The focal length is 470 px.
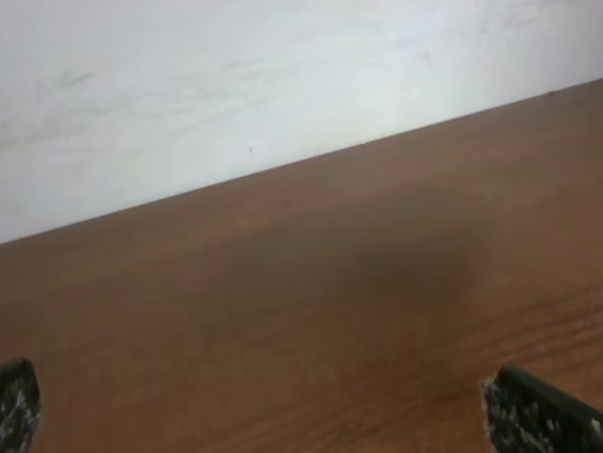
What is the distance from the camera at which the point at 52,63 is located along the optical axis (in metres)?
0.506

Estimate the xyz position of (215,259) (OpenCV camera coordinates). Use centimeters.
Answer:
(-8.7, 3.3, 46.8)

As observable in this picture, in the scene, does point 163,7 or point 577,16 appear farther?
point 577,16

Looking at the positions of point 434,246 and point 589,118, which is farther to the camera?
point 589,118

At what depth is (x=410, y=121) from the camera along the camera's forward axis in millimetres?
684

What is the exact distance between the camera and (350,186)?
0.564 meters

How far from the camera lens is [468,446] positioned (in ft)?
0.876

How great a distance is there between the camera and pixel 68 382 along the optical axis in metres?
0.347

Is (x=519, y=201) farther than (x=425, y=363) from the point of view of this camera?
Yes

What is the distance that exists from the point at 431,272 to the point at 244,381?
7.12 inches

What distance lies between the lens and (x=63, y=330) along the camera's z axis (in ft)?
1.325

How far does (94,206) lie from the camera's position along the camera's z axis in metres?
0.588

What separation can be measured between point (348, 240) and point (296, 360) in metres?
0.160

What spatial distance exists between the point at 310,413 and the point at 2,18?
49.7cm

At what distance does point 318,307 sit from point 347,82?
0.355 metres

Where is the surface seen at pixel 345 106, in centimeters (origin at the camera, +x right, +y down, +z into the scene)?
(5.9, -16.2, 64.1)

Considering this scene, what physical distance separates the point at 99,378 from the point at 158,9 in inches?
15.69

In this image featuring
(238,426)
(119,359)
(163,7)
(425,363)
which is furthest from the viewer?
(163,7)

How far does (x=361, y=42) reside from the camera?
0.612 metres

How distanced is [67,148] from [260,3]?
0.946 feet

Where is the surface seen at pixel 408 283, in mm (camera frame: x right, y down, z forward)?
(87, 47, 396)

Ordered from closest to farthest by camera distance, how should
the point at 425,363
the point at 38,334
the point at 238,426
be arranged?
the point at 238,426
the point at 425,363
the point at 38,334

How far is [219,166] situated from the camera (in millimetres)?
620
